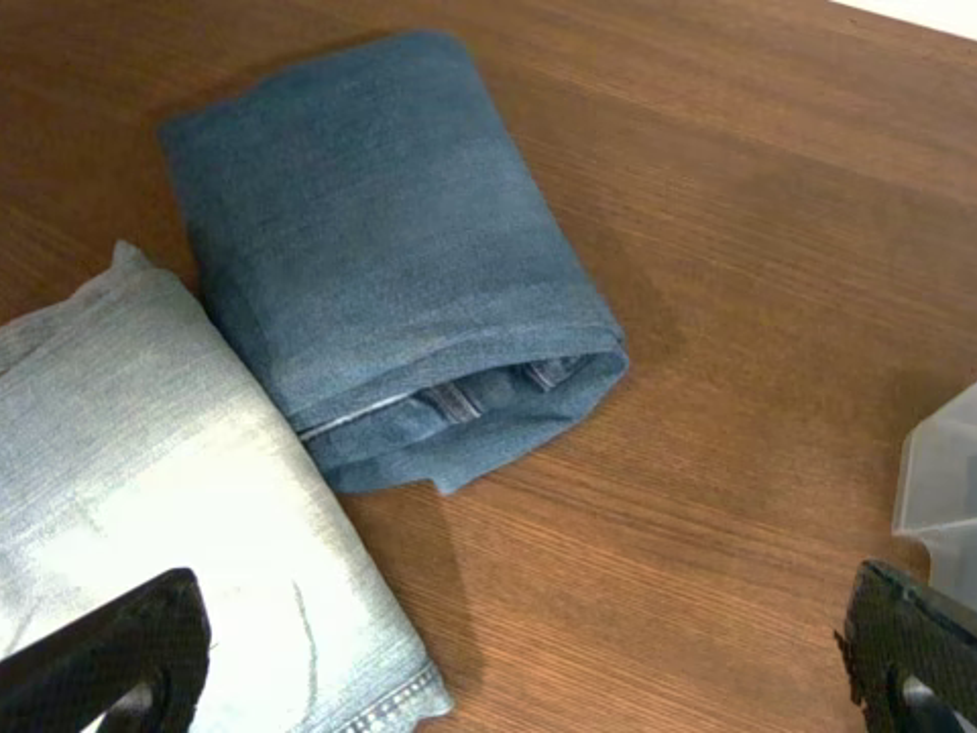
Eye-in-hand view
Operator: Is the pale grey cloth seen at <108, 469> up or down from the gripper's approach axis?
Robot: You'd move down.
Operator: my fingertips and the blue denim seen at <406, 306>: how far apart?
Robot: Something like 0.237 m.
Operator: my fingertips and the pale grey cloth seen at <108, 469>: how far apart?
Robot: Something like 0.267 m.
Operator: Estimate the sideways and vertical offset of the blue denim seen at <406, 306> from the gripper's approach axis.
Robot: Move the gripper 0.060 m to the left and 0.040 m down.
